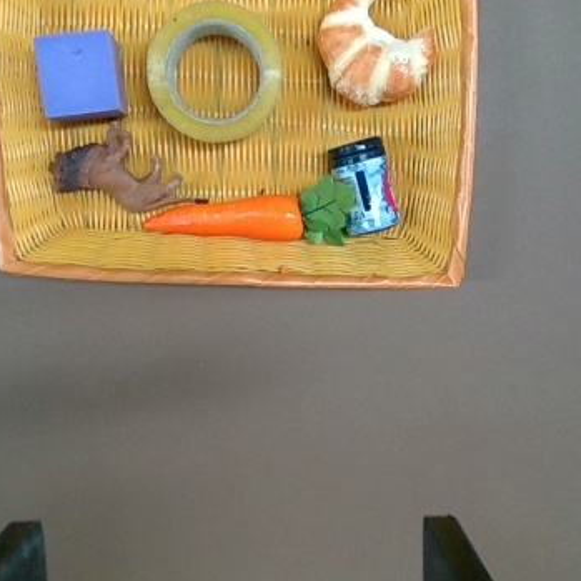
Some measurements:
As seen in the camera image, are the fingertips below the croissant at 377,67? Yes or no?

Yes

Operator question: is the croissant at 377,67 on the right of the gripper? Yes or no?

Yes

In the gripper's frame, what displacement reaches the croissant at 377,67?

0.096 meters right, 0.202 meters up and 0.389 meters forward

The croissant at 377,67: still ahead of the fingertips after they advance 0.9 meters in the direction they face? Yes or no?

No

